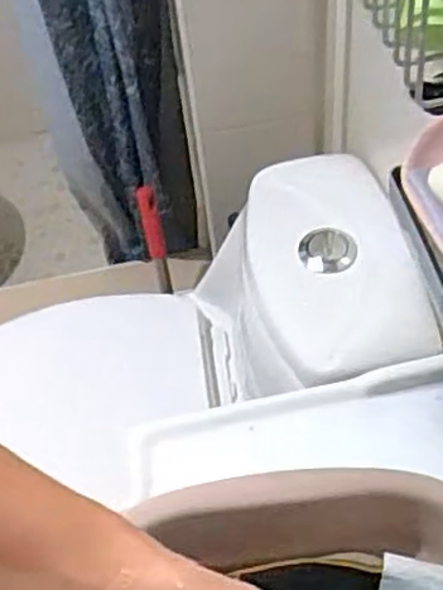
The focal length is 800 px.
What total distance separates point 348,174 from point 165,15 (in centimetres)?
37.1

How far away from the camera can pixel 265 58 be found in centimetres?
117.5

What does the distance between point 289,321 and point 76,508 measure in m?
0.600

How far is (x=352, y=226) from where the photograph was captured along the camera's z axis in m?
0.964

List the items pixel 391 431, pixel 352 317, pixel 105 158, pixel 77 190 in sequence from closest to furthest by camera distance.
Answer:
pixel 391 431
pixel 352 317
pixel 105 158
pixel 77 190

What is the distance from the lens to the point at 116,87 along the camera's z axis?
119.1 centimetres

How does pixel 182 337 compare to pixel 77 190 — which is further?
pixel 77 190

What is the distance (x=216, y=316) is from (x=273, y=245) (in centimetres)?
27.1

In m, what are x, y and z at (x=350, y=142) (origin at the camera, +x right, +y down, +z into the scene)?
(0.207, -0.246, 1.260)

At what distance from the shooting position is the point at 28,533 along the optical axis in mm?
346

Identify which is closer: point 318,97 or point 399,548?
point 399,548

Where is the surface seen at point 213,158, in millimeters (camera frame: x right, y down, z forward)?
(-13, -239, 1383)

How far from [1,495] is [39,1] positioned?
91.2 centimetres

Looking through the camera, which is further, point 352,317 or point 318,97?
point 318,97

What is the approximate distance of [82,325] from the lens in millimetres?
1253

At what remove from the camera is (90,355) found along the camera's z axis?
1.242 metres

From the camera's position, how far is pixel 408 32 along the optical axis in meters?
0.439

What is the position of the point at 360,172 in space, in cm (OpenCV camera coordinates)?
(17.9, -15.8, 101.3)

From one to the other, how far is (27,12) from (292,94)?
1.345 feet

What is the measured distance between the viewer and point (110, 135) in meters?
1.304

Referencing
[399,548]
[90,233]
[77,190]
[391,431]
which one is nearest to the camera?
[399,548]

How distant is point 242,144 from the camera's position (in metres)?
1.337

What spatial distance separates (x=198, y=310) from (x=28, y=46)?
476 millimetres
